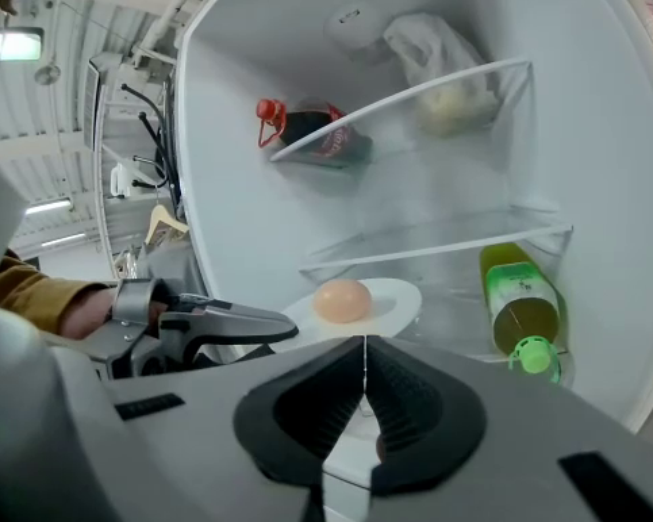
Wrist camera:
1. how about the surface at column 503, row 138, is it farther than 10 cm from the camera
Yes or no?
Yes
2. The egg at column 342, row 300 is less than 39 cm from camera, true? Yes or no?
Yes
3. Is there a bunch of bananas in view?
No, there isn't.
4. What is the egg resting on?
The egg is resting on a white plate.
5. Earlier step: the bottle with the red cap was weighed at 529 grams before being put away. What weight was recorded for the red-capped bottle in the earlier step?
The recorded weight was 529 grams.
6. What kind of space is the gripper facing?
It is facing the inside of a white refrigerator with clear shelves.
